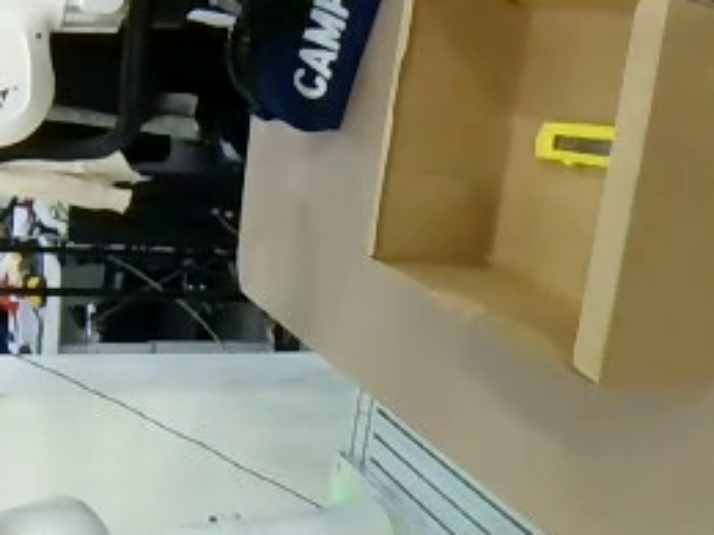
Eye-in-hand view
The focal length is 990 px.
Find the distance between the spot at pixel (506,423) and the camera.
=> roughly 0.654 metres
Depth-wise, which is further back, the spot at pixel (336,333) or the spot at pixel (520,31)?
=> the spot at pixel (336,333)
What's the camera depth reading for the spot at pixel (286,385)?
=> roughly 2.209 metres
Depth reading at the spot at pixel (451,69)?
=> roughly 0.632 metres
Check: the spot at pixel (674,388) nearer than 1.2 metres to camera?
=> yep
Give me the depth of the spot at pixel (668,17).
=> roughly 0.408 metres
